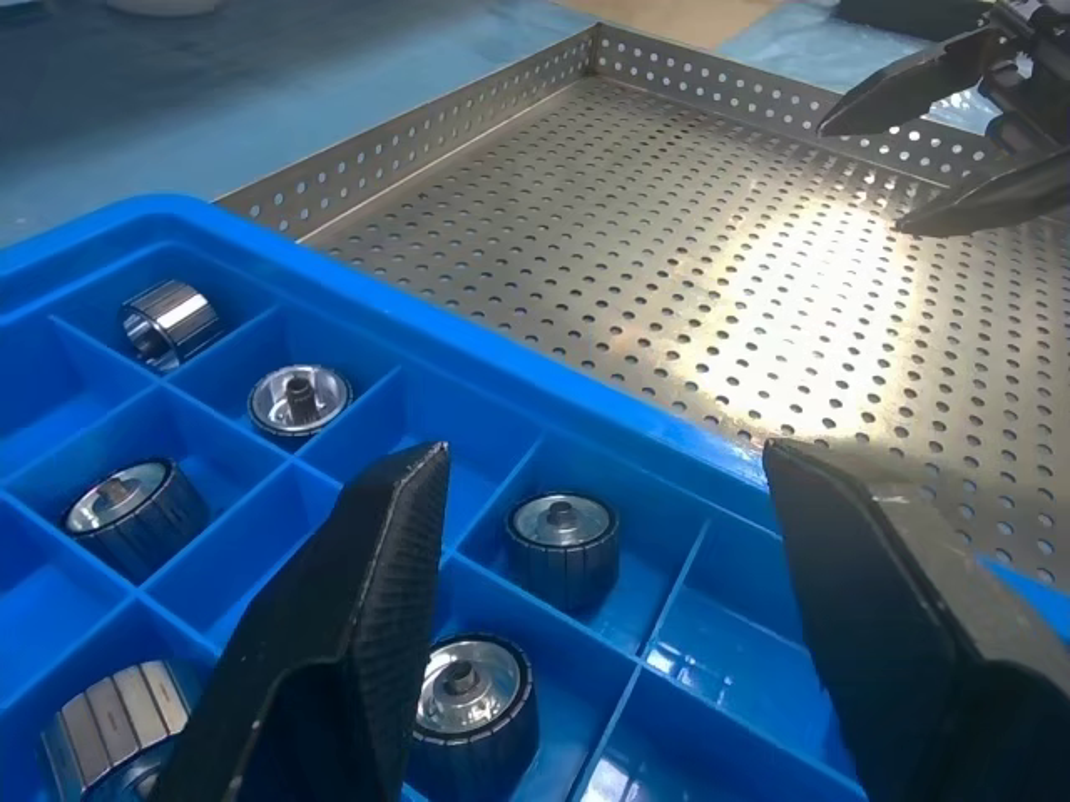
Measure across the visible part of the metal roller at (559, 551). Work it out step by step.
Actual size ≈ 3.2 cm
Endpoints: (509, 551), (617, 551)
Size in the image = 617 - 509 = 108 px
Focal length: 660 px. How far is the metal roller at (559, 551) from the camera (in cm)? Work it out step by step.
Depth = focal length × actual size / size in the image = 660 × 3.2 / 108 = 19.6 cm
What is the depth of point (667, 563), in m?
0.209
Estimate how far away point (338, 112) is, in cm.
45.0
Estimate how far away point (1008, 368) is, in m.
0.318
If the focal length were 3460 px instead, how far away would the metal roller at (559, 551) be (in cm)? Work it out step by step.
Depth = focal length × actual size / size in the image = 3460 × 3.2 / 108 = 102.5 cm
